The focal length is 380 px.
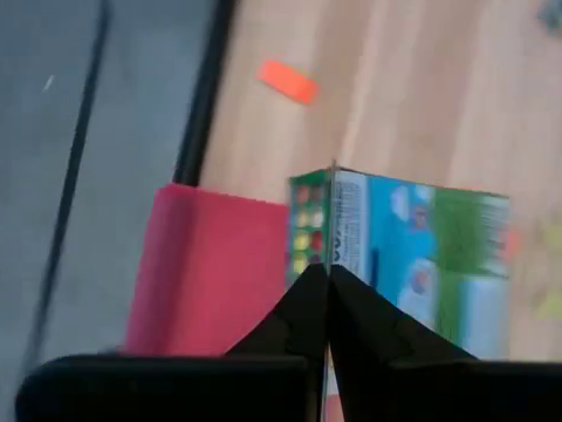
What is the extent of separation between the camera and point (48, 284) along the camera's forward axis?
162.4 cm

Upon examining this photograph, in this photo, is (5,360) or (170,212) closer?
(170,212)

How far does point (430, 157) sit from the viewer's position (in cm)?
32.1

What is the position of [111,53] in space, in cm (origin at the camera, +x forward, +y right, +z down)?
(164.5, -73.0, -68.0)

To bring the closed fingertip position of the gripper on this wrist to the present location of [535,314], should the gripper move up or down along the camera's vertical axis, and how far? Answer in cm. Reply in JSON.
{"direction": "down", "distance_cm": 5.8}

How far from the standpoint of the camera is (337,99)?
35.7cm

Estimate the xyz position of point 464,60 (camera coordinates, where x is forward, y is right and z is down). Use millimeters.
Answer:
(318, 156, -128)

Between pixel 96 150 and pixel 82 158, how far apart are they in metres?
0.084

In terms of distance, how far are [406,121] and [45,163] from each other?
5.993 ft

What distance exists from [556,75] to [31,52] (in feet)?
7.282

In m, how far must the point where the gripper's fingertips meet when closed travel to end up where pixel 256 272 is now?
0.263

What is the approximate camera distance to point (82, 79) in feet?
5.568

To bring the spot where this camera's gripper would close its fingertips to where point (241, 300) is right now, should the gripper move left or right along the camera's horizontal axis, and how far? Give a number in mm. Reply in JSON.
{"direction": "left", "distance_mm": 50}

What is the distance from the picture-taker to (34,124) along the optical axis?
1.779 m

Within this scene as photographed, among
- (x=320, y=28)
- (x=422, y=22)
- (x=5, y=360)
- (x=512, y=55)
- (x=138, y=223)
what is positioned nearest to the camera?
(x=512, y=55)

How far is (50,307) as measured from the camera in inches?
63.14

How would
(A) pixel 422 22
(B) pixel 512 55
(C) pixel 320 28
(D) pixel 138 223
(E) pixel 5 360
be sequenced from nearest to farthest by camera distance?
(B) pixel 512 55 → (A) pixel 422 22 → (C) pixel 320 28 → (D) pixel 138 223 → (E) pixel 5 360

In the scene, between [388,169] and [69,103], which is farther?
[69,103]

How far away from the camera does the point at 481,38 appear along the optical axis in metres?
0.315

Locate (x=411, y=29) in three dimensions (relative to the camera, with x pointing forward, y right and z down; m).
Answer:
(0.338, 0.117, -0.163)

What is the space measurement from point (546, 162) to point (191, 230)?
31.8 cm

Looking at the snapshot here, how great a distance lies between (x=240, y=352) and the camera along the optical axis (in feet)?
0.193

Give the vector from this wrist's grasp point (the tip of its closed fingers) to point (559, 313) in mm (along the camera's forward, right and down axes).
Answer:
(165, 194, 56)

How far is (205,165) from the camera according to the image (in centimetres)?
40.4

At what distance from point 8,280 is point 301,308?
2.076 m

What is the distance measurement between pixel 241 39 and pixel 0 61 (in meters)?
2.129

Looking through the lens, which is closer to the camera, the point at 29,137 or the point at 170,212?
the point at 170,212
